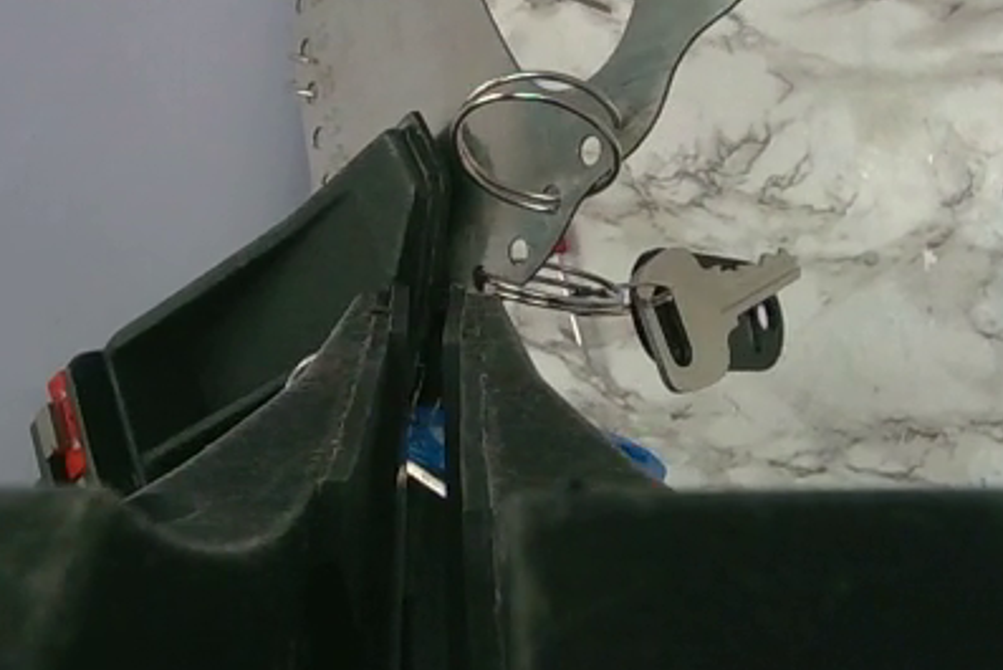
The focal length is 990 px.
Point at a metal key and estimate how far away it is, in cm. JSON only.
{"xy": [708, 317], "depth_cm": 15.7}
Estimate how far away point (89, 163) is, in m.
0.73
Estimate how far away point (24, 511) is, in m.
0.04
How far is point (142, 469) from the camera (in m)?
0.18
